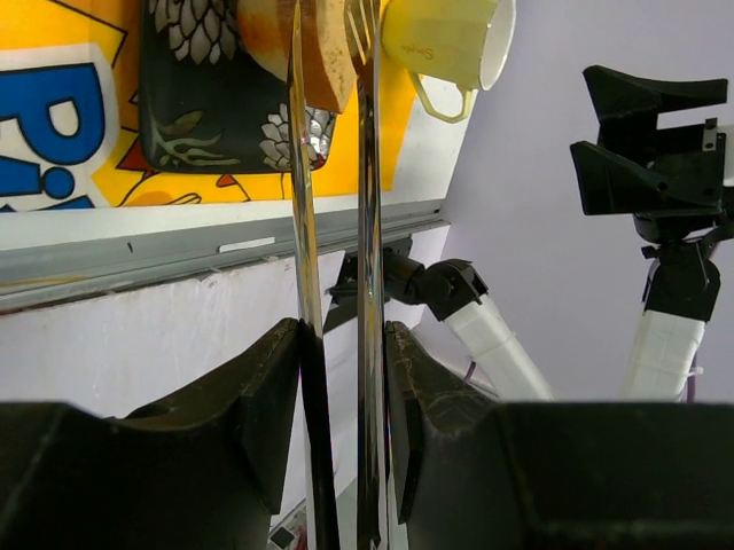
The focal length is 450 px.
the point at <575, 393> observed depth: 836 mm.
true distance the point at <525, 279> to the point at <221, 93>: 680 mm.
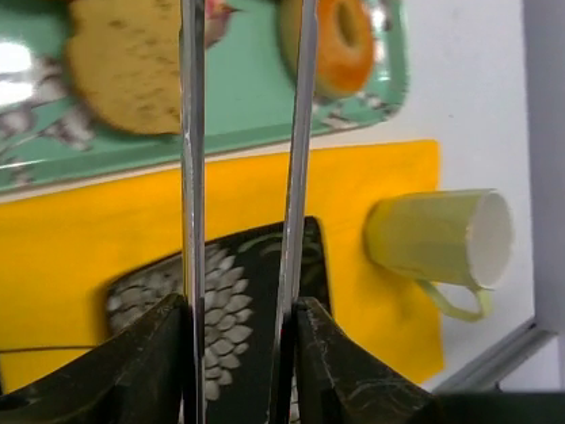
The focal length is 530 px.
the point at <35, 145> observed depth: 299 mm.
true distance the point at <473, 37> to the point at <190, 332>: 596 mm.
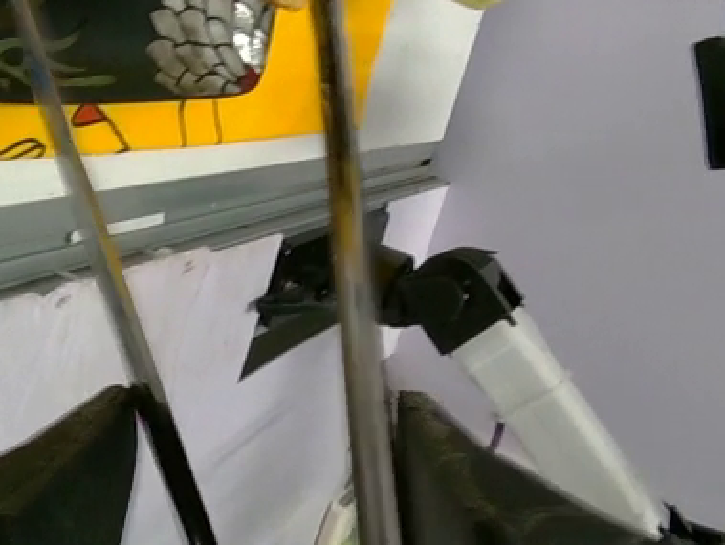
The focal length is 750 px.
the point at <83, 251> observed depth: 359 mm.
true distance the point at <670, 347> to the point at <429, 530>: 789 mm.
